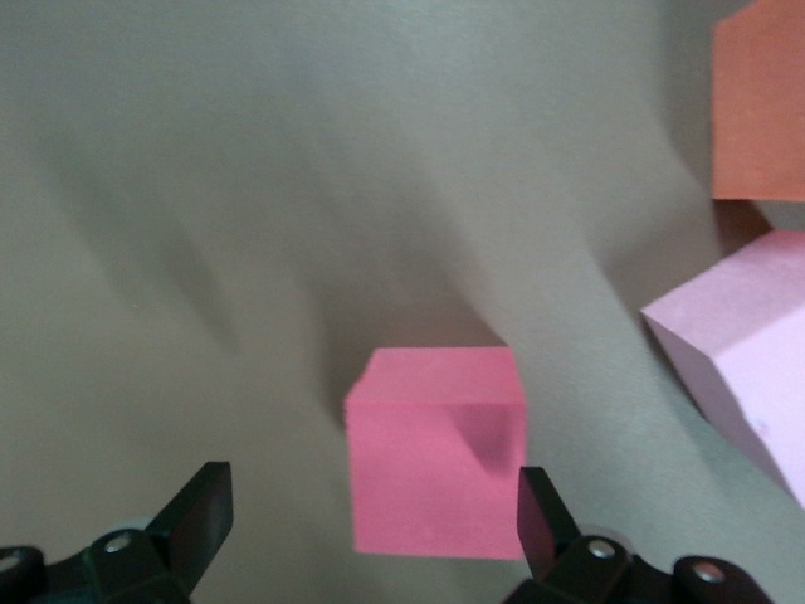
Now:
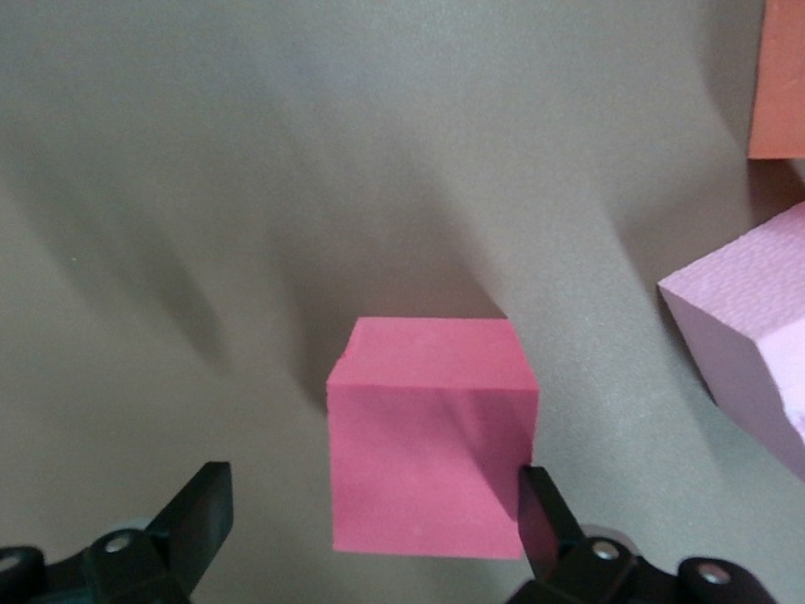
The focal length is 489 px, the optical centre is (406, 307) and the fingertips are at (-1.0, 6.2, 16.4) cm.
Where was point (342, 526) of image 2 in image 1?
[361, 529]
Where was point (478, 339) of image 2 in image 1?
[481, 364]
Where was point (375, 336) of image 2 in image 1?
[390, 363]
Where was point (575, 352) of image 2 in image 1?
[571, 376]
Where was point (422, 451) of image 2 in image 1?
[430, 461]
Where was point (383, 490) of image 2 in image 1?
[396, 496]
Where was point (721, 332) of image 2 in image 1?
[690, 352]
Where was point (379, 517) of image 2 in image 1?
[393, 521]
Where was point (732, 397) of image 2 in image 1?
[714, 412]
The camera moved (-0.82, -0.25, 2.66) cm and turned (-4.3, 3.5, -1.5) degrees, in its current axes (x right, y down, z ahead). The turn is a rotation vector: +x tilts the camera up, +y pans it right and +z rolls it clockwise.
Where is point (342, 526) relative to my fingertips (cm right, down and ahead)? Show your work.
Same point in image 1: (361, 529)
Lens distortion: small
Without the rotation = (361, 529) rotated by (4.3, -3.5, 1.5) degrees = (327, 486)
Parallax in y = 486 − 526 = -40 px
Pixels from centre = 486 − 307 = 179 px
Depth = (focal length × move down − pixels from centre × move ahead) ÷ parallax = (489 × (-0.25) − 179 × 2.66) ÷ (-40) = (-122.25 − 476.14) ÷ (-40) = -598.39 ÷ (-40) = 15.0 cm
Right of the camera = (x − centre x) × depth ÷ focal length = (342 − 406) × 15.0 ÷ 489 = -2.0 cm
Down from the camera = (y − centre y) × depth ÷ focal length = (526 − 307) × 15.0 ÷ 489 = 6.7 cm
From the fingertips = (right, down, depth) − fingertips = (-2.0, 6.7, 15.0) − (-1.0, 6.2, 16.4) = (-1.0, 0.5, -1.4) cm
Between the fingers? yes
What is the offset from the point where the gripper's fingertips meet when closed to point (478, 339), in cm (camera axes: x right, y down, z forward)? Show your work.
Same point in image 1: (481, 364)
Lens distortion: small
Without the rotation = (481, 364) rotated by (4.3, -3.5, 1.5) degrees = (449, 328)
Parallax in x = 449 − 478 = -29 px
Pixels from centre = 449 − 406 = 43 px
Depth = (focal length × move right − pixels from centre × move ahead) ÷ parallax = (489 × (-0.82) − 43 × 2.66) ÷ (-29) = (-400.98 − 114.38) ÷ (-29) = -515.36 ÷ (-29) = 17.8 cm
Right of the camera = (x − centre x) × depth ÷ focal length = (478 − 406) × 17.8 ÷ 489 = 2.6 cm
Down from the camera = (y − centre y) × depth ÷ focal length = (339 − 307) × 17.8 ÷ 489 = 1.2 cm
From the fingertips = (right, down, depth) − fingertips = (2.6, 1.2, 17.8) − (-1.0, 6.2, 16.4) = (3.6, -5.0, 1.4) cm
Between the fingers? no
